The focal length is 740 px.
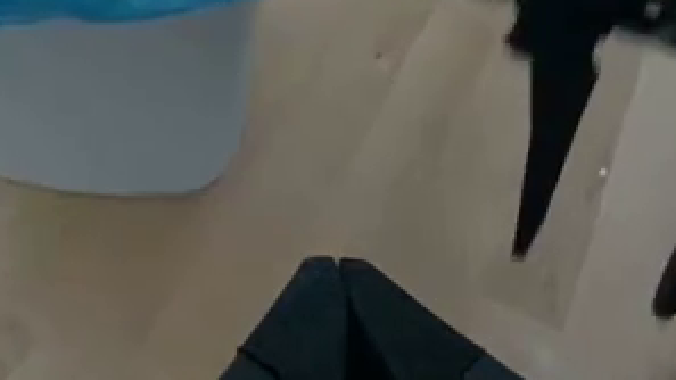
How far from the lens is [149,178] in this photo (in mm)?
347

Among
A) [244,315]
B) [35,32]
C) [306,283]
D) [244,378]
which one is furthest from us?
[244,315]

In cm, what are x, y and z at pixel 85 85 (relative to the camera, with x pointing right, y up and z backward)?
(-9.8, 4.1, -27.8)

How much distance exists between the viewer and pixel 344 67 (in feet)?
1.41

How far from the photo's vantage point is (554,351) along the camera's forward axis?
351mm

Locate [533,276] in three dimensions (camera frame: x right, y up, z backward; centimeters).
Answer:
(9.5, -4.2, -37.2)

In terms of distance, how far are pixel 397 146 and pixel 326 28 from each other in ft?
0.30

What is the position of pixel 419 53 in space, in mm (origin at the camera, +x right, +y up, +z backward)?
(48, 82, -443)

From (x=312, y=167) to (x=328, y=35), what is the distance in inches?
3.83

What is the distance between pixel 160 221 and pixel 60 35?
13.0cm

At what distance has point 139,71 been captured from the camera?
0.897ft

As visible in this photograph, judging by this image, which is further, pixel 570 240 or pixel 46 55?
pixel 570 240

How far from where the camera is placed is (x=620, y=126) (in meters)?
0.43

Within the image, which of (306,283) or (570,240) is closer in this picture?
(306,283)

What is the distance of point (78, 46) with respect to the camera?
25.6 cm

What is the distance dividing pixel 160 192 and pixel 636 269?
0.24m

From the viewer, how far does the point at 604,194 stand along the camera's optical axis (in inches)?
15.92

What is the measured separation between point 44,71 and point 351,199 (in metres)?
0.17

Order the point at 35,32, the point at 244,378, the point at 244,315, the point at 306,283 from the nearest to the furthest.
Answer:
the point at 244,378 < the point at 306,283 < the point at 35,32 < the point at 244,315

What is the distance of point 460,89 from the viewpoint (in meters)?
0.43

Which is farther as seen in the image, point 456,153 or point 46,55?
point 456,153

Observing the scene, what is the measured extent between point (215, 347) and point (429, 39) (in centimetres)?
22.9

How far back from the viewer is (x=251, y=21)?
0.28 m
